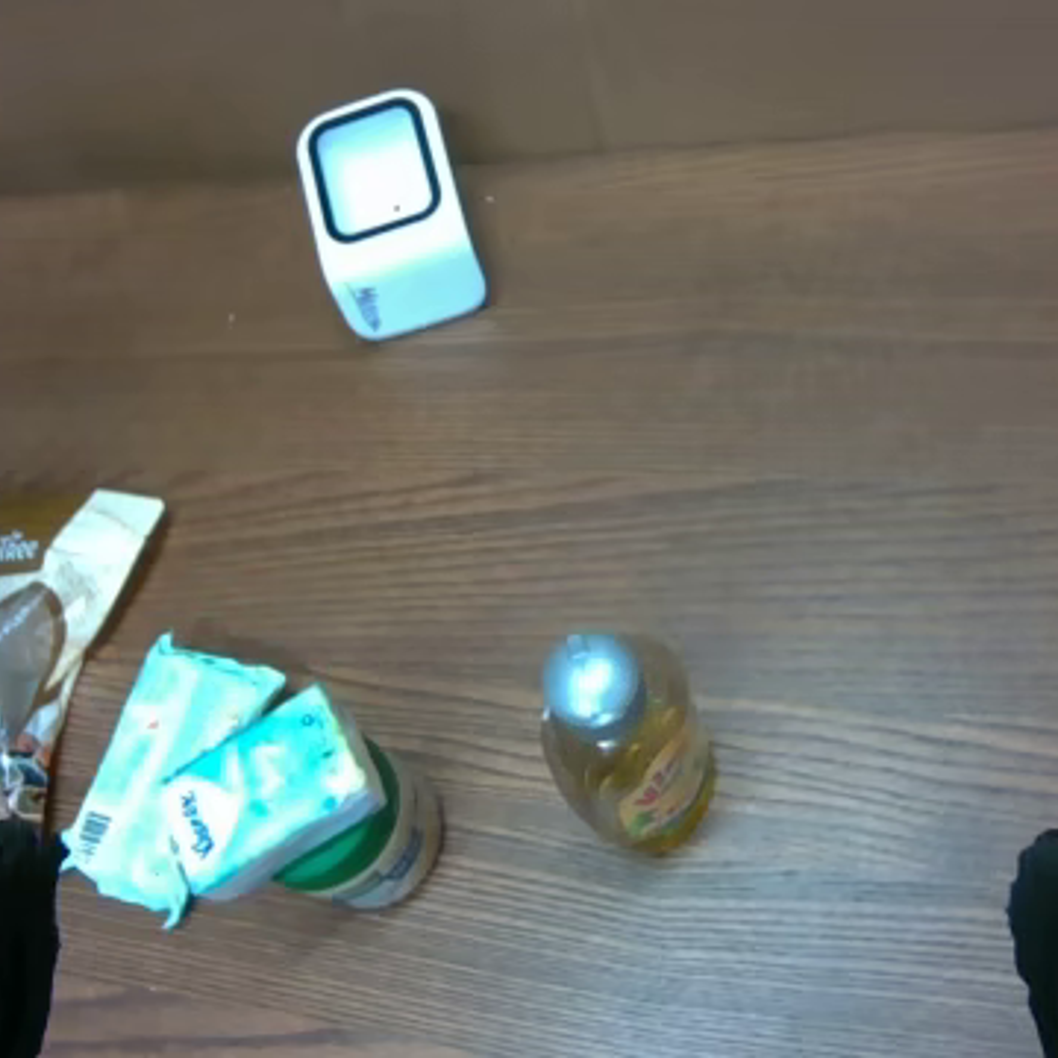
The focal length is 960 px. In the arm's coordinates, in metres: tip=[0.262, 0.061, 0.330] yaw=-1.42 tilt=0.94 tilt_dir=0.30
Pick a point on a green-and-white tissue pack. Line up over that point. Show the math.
Green-and-white tissue pack: at (277, 792)
Where the gripper would land: (726, 996)
Error right in the picture: about -0.155 m
Error up in the picture: about 0.065 m
Picture right, in the arm's axes = (cos(yaw), sin(yaw)) = (cos(-1.42), sin(-1.42)) = (0.150, -0.989)
Picture up, in the arm's axes = (-sin(yaw), cos(yaw)) = (0.989, 0.150)
Move = error right * picture right + error up * picture up = -0.155 * (0.150, -0.989) + 0.065 * (0.989, 0.150) = (0.041, 0.163) m
Target = tip + move = (0.262, 0.061) + (0.041, 0.163) = (0.303, 0.224) m
Length of the move = sqrt(0.041^2 + 0.163^2) = 0.168 m
Lined up before the move (within 0.02 m)? 0.168 >= 0.02, so no
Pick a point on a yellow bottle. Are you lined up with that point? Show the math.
Yellow bottle: at (621, 736)
Where the gripper would land: (726, 996)
Error right in the picture: about -0.021 m
Error up in the picture: about 0.071 m
Picture right, in the arm's axes = (cos(yaw), sin(yaw)) = (cos(-1.42), sin(-1.42)) = (0.150, -0.989)
Picture up, in the arm's axes = (-sin(yaw), cos(yaw)) = (0.989, 0.150)
Move = error right * picture right + error up * picture up = -0.021 * (0.150, -0.989) + 0.071 * (0.989, 0.150) = (0.067, 0.031) m
Target = tip + move = (0.262, 0.061) + (0.067, 0.031) = (0.329, 0.092) m
Length of the move = sqrt(0.067^2 + 0.031^2) = 0.074 m
Lined up (within 0.02 m)? 0.074 >= 0.02, so no
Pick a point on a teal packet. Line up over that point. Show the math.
Teal packet: at (198, 695)
Where the gripper would land: (726, 996)
Error right in the picture: about -0.250 m
Error up in the picture: about 0.135 m
Picture right, in the arm's axes = (cos(yaw), sin(yaw)) = (cos(-1.42), sin(-1.42)) = (0.150, -0.989)
Picture up, in the arm's axes = (-sin(yaw), cos(yaw)) = (0.989, 0.150)
Move = error right * picture right + error up * picture up = -0.250 * (0.150, -0.989) + 0.135 * (0.989, 0.150) = (0.096, 0.268) m
Target = tip + move = (0.262, 0.061) + (0.096, 0.268) = (0.358, 0.329) m
Length of the move = sqrt(0.096^2 + 0.268^2) = 0.285 m
Lined up before the move (within 0.02 m)? 0.285 >= 0.02, so no
